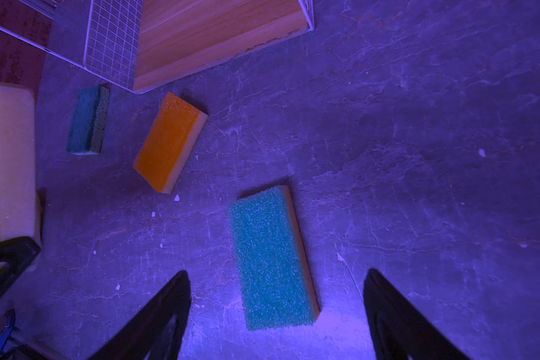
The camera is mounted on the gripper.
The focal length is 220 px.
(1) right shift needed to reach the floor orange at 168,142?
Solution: No.
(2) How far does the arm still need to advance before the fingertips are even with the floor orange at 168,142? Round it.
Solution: In the pointing direction, the distance still to close between the jaws and the floor orange at 168,142 is 0.21 metres.
